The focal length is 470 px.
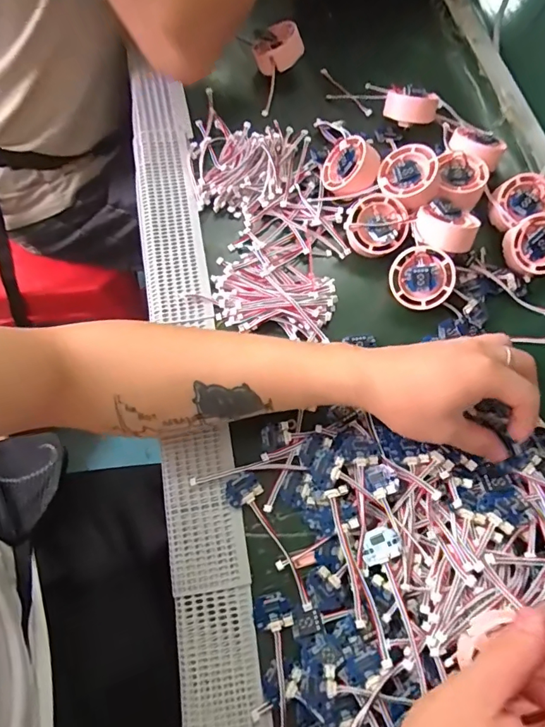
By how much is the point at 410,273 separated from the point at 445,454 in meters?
0.160

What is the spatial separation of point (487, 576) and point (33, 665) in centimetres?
36.6

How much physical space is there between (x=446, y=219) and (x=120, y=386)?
0.310 m

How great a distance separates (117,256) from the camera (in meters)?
0.701

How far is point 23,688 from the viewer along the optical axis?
1.220 ft

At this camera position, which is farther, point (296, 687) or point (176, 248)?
point (176, 248)

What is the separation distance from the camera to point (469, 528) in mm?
325

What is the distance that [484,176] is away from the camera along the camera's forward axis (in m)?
0.448

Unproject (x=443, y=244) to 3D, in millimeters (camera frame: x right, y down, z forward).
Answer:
(152, -106, 417)

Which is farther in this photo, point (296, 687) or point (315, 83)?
point (315, 83)

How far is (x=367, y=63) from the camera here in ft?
2.137

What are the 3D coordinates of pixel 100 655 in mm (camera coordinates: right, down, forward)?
(-149, 252, 407)

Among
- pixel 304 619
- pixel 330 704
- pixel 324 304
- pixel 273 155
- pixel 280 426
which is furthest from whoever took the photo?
pixel 273 155

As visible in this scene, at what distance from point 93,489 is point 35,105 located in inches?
16.95

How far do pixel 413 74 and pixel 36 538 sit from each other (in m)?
0.728

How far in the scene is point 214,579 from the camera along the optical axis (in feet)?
1.119

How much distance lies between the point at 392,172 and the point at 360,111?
0.448 ft

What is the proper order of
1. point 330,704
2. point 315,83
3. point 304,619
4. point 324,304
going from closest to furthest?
point 330,704 < point 304,619 < point 324,304 < point 315,83

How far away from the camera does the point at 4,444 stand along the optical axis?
53.7cm

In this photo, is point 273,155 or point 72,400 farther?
point 273,155

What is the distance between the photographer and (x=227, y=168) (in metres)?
0.475

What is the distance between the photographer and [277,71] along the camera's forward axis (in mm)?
536

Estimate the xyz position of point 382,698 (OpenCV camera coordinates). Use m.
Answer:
(0.068, 0.207, 0.291)
